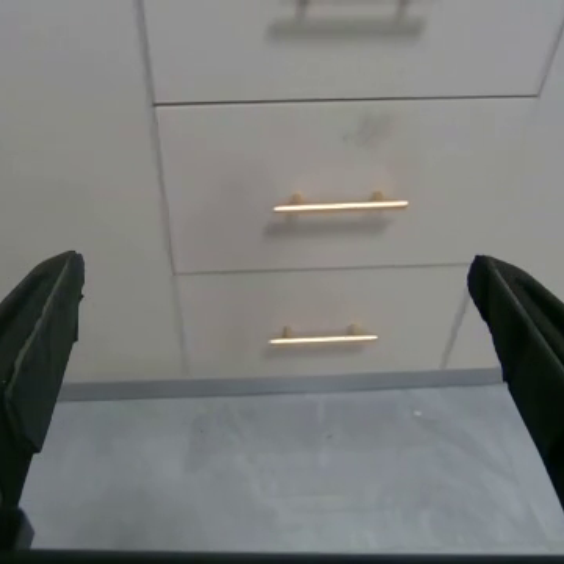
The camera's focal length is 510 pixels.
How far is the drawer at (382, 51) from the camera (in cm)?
51.5
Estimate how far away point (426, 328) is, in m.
0.78
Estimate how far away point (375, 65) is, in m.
0.52
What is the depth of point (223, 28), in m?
0.48
